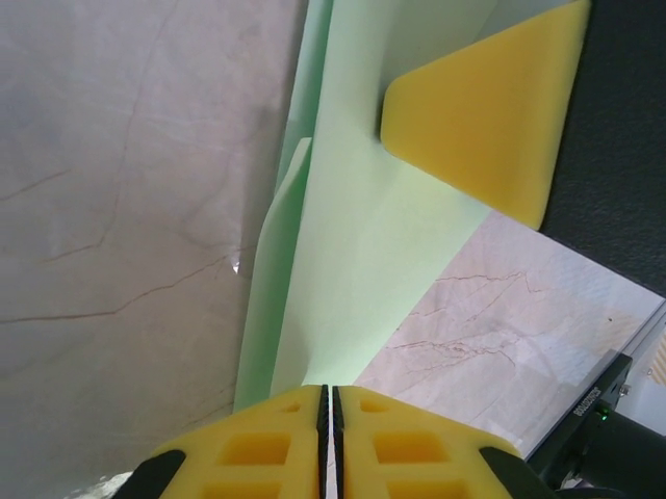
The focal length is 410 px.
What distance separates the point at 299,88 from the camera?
3.04 inches

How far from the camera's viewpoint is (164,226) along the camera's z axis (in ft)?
0.23

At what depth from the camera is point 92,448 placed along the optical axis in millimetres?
72

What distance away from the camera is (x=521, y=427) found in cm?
24.8

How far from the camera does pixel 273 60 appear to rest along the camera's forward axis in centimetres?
7.2

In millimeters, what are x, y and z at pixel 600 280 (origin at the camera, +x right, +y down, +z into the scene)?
(178, 19, 264)

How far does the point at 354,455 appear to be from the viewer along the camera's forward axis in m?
0.06

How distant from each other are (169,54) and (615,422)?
398mm

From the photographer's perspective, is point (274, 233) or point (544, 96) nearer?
point (544, 96)

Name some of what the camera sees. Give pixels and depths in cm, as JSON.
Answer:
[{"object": "folded paper", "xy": [359, 239], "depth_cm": 10.0}]

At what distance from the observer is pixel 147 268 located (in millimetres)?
69

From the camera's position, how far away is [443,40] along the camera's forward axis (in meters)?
0.10

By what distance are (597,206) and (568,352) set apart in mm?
249

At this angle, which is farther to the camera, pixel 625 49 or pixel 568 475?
pixel 568 475

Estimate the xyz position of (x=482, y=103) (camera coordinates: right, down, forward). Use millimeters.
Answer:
(27, -25, 70)

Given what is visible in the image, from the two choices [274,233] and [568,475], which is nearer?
[274,233]

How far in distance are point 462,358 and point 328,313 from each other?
85 millimetres
